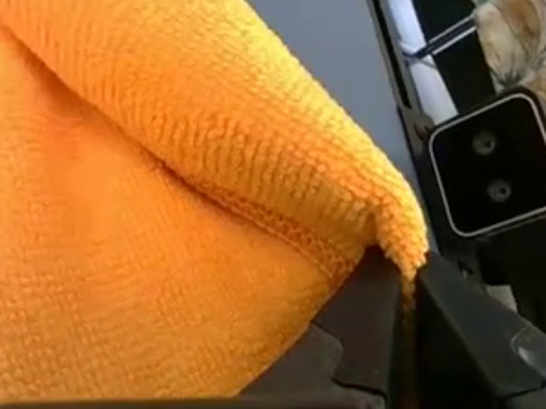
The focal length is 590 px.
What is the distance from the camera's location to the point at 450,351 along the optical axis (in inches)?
2.93

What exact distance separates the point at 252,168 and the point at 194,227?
18 millimetres

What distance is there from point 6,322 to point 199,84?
1.89 inches

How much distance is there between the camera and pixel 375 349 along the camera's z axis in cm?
6.8

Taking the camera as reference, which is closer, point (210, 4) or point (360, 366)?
point (360, 366)

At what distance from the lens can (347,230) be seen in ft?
0.35

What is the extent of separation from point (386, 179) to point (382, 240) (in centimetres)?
1.0

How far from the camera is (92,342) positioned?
10.2 cm

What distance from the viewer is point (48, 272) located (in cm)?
10.3

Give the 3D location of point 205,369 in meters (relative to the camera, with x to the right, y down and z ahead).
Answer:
(-0.011, 0.029, 0.107)

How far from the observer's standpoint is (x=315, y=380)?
0.205ft

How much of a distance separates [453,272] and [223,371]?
0.04 m

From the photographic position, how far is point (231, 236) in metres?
0.12

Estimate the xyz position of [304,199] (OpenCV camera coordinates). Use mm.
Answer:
(6, -1, 107)

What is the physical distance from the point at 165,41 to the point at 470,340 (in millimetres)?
70

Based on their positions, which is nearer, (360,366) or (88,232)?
(360,366)

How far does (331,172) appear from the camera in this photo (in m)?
0.10

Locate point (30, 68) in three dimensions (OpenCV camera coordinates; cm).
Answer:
(-4.5, -2.6, 11.7)

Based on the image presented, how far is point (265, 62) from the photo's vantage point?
10.5 centimetres

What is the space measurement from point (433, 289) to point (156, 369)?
0.05 meters

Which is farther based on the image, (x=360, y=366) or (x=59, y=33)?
(x=59, y=33)
